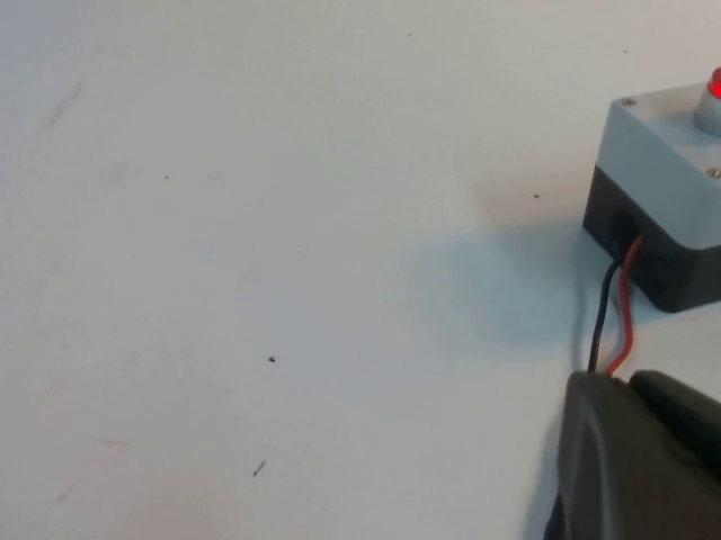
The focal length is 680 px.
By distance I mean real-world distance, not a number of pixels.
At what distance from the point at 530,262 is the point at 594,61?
22.3 centimetres

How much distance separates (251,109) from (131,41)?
0.166 m

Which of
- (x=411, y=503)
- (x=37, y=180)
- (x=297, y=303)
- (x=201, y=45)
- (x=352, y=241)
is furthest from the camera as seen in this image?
(x=201, y=45)

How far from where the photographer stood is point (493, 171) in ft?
1.278

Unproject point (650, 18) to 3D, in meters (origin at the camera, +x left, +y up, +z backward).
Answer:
(-0.227, 0.199, -0.526)

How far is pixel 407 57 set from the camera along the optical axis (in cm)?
50.3

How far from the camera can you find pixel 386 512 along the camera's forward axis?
0.240 m

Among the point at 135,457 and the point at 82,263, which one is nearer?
the point at 135,457

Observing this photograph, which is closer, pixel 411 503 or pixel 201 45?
pixel 411 503

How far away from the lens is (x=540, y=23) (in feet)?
1.745

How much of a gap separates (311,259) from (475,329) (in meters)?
0.091

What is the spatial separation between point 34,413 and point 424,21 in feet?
1.368

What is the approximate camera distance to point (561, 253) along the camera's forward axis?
1.099 feet

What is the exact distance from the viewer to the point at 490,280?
0.323 metres

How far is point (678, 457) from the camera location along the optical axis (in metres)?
0.086

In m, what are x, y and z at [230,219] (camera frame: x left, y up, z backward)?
(0.067, 0.032, -0.371)

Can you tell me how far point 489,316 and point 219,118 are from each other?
0.802 ft

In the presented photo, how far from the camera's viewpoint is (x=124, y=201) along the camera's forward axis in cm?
38.9

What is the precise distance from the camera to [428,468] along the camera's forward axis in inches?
9.89

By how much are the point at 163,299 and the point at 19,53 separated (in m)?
0.347

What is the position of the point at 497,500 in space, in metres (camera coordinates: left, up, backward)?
(-0.051, -0.078, -0.241)

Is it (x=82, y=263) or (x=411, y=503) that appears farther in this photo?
(x=82, y=263)

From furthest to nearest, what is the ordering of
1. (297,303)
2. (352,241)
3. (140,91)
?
(140,91)
(352,241)
(297,303)
